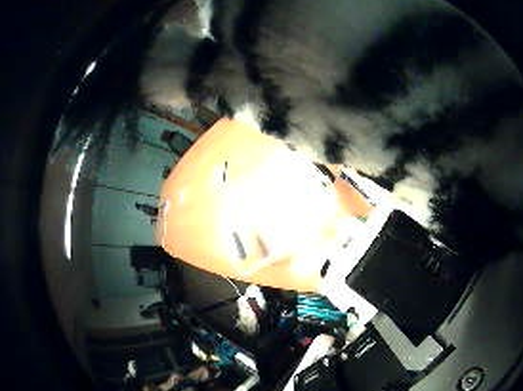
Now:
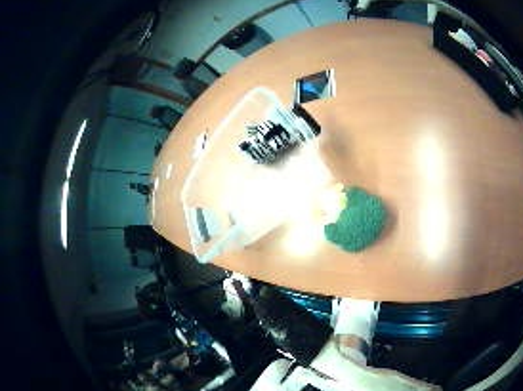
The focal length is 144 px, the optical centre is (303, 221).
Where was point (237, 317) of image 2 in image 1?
[253, 332]
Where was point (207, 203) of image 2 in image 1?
[239, 227]
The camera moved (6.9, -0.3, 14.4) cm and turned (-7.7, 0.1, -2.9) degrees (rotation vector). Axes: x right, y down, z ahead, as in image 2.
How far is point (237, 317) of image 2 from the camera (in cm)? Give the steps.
Match in image 1: (253, 332)
Lens distortion: too large to triangulate
Depth ≈ 109.8 cm
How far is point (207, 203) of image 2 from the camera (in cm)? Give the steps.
Match in image 1: (239, 227)
Lens distortion: too large to triangulate
Depth ≈ 47.2 cm
